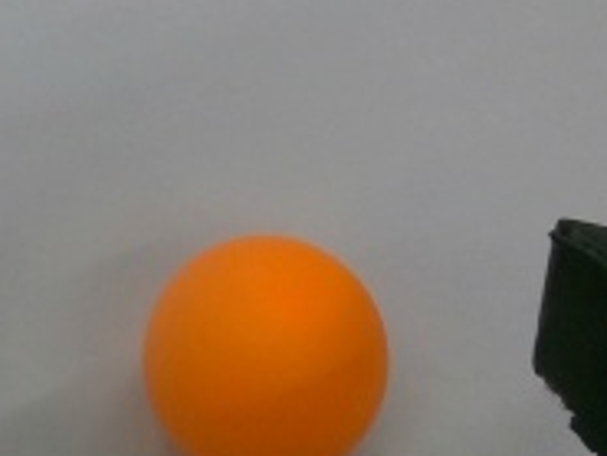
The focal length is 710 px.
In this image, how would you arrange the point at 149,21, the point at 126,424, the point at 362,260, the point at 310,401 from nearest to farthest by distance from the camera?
the point at 310,401, the point at 126,424, the point at 362,260, the point at 149,21

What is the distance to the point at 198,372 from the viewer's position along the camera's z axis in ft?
0.338

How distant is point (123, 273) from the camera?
0.141 metres

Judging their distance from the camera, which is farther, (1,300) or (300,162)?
(300,162)

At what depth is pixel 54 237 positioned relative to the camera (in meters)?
0.141

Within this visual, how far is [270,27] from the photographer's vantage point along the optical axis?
0.191 meters

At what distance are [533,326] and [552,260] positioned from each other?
0.213 ft

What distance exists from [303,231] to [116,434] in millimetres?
60

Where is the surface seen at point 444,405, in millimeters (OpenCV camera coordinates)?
(26, 34, 143)

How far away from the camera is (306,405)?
4.09 inches

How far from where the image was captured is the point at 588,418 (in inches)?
3.65

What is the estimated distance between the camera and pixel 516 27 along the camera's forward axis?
0.707ft

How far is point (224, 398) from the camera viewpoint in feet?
0.336

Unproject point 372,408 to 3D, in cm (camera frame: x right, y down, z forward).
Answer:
(1.0, 2.8, 11.2)

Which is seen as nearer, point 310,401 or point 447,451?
point 310,401

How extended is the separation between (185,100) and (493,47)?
91mm
